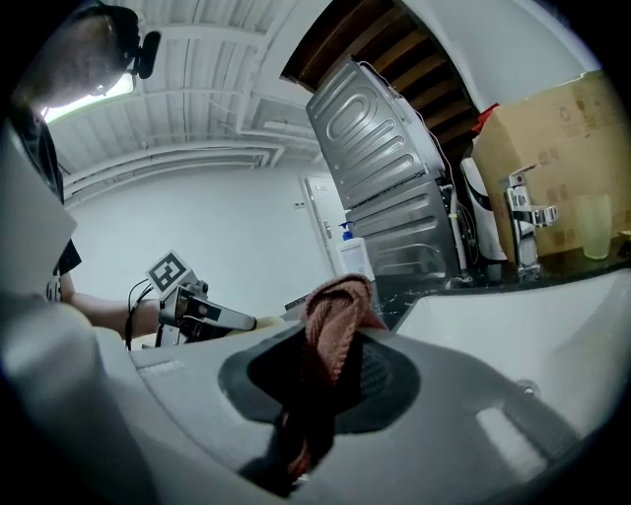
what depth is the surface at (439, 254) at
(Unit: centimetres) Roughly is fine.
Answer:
about 51 cm
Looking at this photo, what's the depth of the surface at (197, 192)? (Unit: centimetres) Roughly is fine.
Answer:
about 160 cm
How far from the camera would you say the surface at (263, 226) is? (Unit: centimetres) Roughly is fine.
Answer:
about 206 cm
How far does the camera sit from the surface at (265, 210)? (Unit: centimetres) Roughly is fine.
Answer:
about 212 cm
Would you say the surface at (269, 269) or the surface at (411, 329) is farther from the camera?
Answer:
the surface at (269, 269)
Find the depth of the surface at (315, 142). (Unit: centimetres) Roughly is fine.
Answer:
about 209 cm
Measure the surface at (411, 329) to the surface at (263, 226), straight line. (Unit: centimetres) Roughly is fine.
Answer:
about 214 cm
